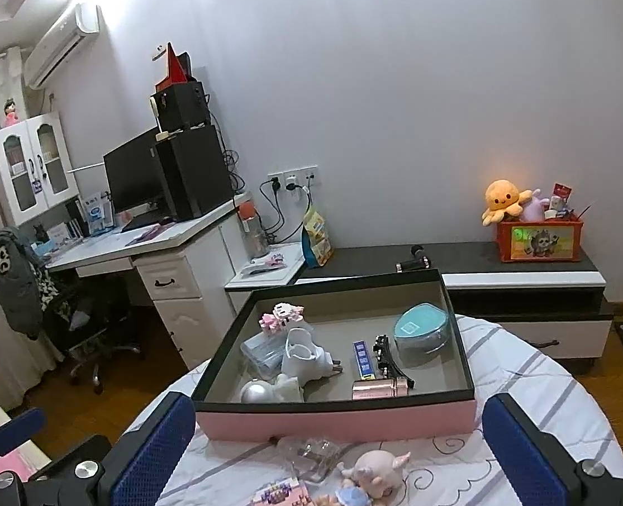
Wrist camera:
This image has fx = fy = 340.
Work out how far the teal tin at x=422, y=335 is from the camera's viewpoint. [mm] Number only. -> 358
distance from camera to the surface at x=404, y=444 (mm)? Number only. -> 269
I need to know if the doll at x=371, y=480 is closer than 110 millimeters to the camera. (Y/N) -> N.
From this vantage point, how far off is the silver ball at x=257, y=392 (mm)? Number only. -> 321
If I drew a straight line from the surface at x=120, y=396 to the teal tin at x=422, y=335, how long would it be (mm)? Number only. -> 1748
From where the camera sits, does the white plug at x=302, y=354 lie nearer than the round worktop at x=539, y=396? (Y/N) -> N.
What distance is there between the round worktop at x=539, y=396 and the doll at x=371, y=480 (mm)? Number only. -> 189
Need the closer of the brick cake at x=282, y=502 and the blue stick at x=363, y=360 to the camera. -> brick cake
